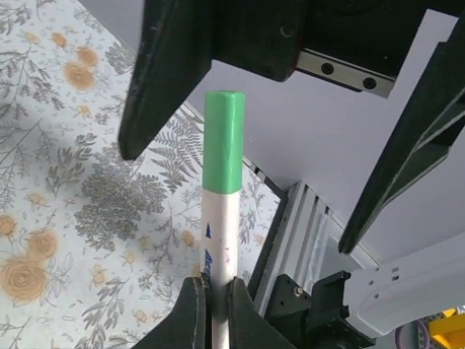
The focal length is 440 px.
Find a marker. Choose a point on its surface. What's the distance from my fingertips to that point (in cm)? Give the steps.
Where the fingertips would meet: at (219, 283), depth ≈ 14.9 cm
Marker: at (225, 101), depth ≈ 12.6 cm
Forward = object depth - fingertip depth = 12.6 - 14.9 = -2.3 cm
Right of the fingertips ≈ 0.2 cm
Down from the fingertips ≈ -5.5 cm
Total distance = √(forward² + right² + down²) = √((-2.3)² + 0.2² + (-5.5)²) = 6.0 cm
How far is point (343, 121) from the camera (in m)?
0.696
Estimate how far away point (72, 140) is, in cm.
51.2
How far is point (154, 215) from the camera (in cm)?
54.7
